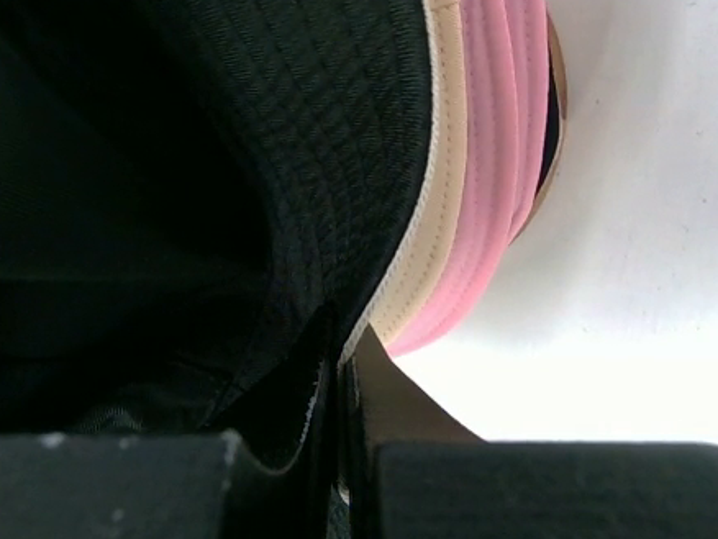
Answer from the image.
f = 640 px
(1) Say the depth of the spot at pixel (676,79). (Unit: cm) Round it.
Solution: 22cm
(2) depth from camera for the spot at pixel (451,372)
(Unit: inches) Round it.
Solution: 13in
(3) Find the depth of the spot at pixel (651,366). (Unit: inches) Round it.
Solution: 10in
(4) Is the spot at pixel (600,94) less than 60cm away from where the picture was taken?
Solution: Yes
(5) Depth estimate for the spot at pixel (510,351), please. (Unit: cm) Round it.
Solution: 29cm
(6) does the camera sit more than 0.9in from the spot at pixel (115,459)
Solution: Yes
